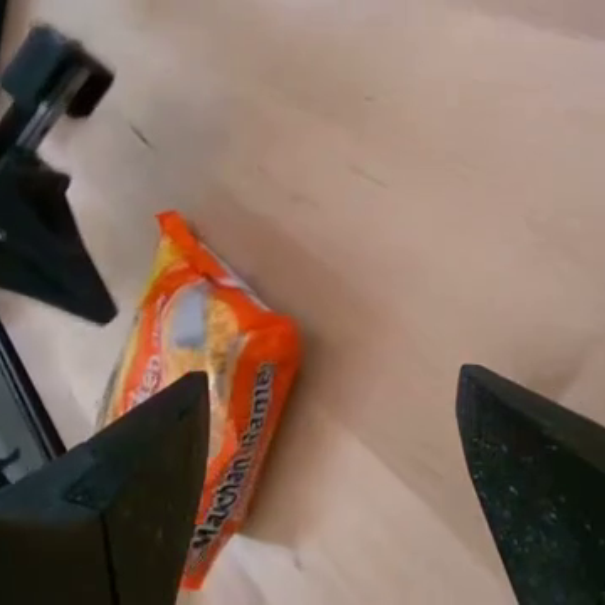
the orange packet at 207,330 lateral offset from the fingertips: 4 cm to the left
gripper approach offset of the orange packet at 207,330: 10 cm
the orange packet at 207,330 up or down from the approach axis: down
